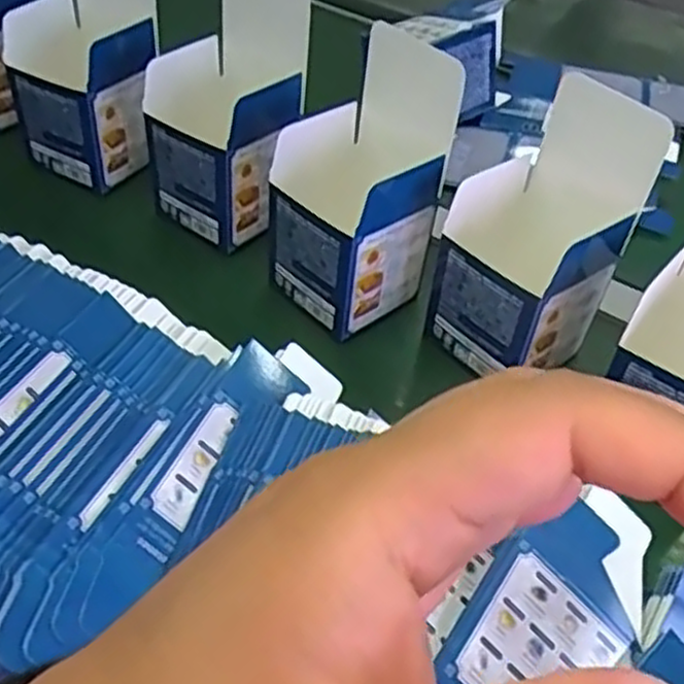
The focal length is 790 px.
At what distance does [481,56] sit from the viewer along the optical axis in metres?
0.702

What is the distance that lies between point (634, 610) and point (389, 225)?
265 millimetres

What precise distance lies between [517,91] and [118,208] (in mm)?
419

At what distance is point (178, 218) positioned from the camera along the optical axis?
620 mm

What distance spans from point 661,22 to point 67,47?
69.9cm

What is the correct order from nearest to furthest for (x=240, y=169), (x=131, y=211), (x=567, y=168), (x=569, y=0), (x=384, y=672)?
(x=384, y=672) → (x=567, y=168) → (x=240, y=169) → (x=131, y=211) → (x=569, y=0)

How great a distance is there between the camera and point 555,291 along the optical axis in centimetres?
46.7

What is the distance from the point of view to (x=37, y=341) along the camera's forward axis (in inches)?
15.13

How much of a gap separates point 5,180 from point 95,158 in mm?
99

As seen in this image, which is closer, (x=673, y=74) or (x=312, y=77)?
(x=312, y=77)

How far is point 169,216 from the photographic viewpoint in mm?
629

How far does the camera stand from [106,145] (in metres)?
0.625

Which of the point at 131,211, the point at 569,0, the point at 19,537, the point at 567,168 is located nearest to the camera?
the point at 19,537

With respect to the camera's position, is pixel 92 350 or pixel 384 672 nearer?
pixel 384 672

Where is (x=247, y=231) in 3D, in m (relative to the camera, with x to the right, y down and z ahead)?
(-0.073, -0.086, 0.610)

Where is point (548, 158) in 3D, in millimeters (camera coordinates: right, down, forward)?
(136, -121, 513)

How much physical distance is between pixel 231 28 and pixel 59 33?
0.150 metres

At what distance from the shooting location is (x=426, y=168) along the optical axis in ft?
1.645

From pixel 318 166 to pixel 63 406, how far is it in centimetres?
25.9

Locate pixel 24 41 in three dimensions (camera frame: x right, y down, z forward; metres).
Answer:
(-0.244, -0.231, 0.601)

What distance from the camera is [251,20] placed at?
1.912ft

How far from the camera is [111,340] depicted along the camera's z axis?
1.310ft

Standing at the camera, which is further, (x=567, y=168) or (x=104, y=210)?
(x=104, y=210)
